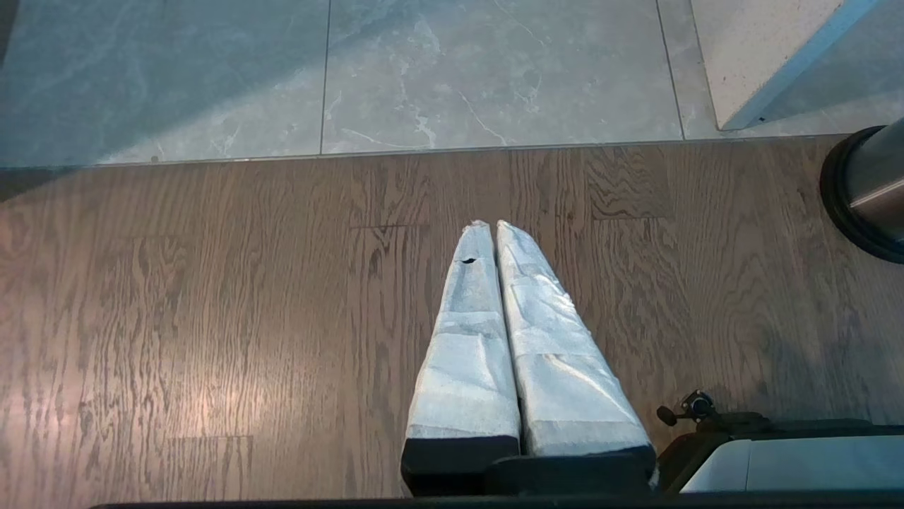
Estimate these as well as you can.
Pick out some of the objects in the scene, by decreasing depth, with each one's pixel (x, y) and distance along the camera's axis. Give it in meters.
- white panel: [857, 84], 0.797 m
- metal trash can: [861, 181], 0.689 m
- white panel: [752, 50], 0.680 m

